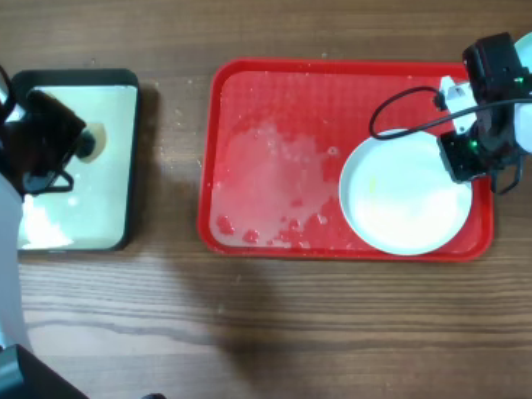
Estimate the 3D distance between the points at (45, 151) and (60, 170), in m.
0.059
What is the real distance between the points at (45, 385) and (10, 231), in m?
0.155
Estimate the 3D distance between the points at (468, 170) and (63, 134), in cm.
47.7
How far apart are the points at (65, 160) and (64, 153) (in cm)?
1.9
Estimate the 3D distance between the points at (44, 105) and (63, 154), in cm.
5.5
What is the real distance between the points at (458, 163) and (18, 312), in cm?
53.9
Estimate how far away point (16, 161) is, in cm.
56.0
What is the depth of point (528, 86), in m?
0.666
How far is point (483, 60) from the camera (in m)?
0.756
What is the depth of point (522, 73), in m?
0.741
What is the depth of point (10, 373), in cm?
39.7
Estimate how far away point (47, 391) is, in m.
0.418
